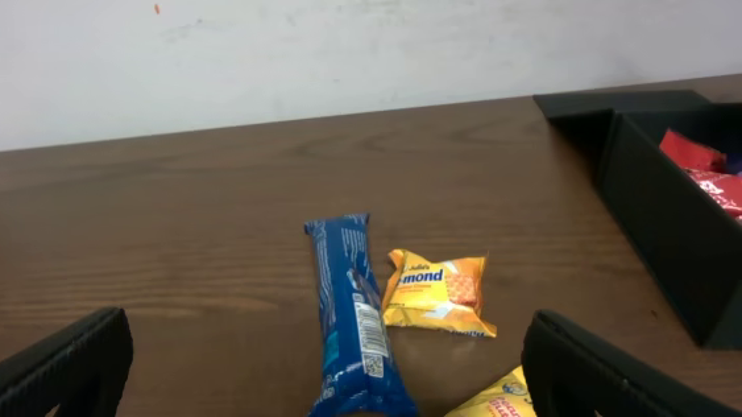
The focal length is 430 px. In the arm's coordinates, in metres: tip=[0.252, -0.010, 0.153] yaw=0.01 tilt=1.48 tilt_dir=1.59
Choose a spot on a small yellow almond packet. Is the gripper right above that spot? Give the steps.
Small yellow almond packet: pixel (432, 293)
Where the gripper would land: below the image
Gap right in the image: about 0.060 m
Gap up in the image: about 0.136 m
Image right, in the arm's axes = (cos(yaw), sin(yaw)) = (cos(0.01), sin(0.01)) = (1.000, 0.010)
Image up, in the arm's axes = (-sin(yaw), cos(yaw)) = (-0.010, 1.000)
Move = gap right * image right + gap up * image up = 0.060 * (1.000, 0.010) + 0.136 * (-0.010, 1.000) = (0.059, 0.137) m
Target = tip + move = (0.252, -0.010) + (0.059, 0.137) = (0.311, 0.127) m
Length of the move = sqrt(0.059^2 + 0.137^2) = 0.149 m
Lined up (within 0.02 m)? 0.149 >= 0.02, so no
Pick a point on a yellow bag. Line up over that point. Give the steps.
Yellow bag: pixel (506, 391)
Where the gripper would land: below the image
Gap right in the image: about 0.085 m
Gap up in the image: about 0.070 m
Image right, in the arm's axes = (cos(yaw), sin(yaw)) = (cos(0.01), sin(0.01)) = (1.000, 0.010)
Image up, in the arm's axes = (-sin(yaw), cos(yaw)) = (-0.010, 1.000)
Move = gap right * image right + gap up * image up = 0.085 * (1.000, 0.010) + 0.070 * (-0.010, 1.000) = (0.084, 0.071) m
Target = tip + move = (0.252, -0.010) + (0.084, 0.071) = (0.336, 0.061) m
Length of the move = sqrt(0.084^2 + 0.071^2) = 0.110 m
Lined up already (within 0.02 m)? 0.110 >= 0.02, so no
